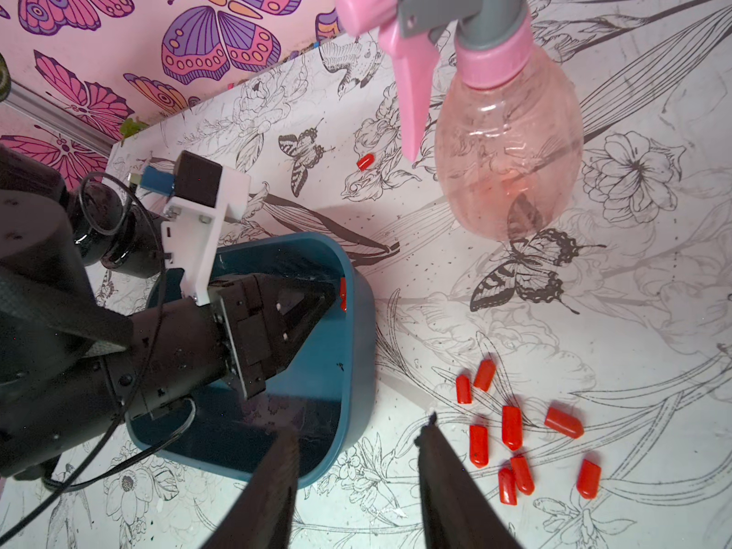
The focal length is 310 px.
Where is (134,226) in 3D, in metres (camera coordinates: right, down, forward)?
(-0.304, -0.059, 0.396)

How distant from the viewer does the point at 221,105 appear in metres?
0.475

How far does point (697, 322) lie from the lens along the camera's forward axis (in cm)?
17.9

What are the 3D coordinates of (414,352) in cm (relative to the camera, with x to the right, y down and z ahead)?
(3.8, 5.7, 24.4)

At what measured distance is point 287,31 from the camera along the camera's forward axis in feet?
1.388

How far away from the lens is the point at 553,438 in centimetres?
19.4

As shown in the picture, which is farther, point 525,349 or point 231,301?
point 525,349

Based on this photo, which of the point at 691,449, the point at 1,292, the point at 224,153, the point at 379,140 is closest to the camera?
the point at 1,292

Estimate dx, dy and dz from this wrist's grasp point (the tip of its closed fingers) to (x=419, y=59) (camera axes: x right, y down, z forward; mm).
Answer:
(21, -123, 16)

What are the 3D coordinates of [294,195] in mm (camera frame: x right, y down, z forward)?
(-82, -85, 350)

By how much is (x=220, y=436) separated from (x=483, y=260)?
0.891 feet

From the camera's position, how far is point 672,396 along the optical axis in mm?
176

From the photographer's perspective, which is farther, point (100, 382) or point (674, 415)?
point (674, 415)

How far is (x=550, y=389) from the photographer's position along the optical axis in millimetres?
201

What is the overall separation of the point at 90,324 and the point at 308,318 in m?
0.117

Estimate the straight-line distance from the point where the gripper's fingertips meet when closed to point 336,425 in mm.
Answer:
173

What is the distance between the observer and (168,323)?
0.550 ft

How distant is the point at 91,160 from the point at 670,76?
92.7 cm

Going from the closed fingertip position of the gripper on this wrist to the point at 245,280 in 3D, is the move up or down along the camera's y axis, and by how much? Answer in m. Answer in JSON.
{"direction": "up", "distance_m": 0.046}

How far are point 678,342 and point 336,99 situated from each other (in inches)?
14.13

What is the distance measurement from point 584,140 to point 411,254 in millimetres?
148

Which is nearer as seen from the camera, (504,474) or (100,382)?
(100,382)

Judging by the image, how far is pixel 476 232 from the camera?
22.5 cm

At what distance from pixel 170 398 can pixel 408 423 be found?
0.159 meters

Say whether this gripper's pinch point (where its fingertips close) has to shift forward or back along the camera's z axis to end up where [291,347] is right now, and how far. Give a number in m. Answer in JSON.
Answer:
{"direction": "forward", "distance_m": 0.103}

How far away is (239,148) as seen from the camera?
42.3cm

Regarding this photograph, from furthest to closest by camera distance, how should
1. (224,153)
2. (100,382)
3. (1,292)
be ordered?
(224,153)
(100,382)
(1,292)
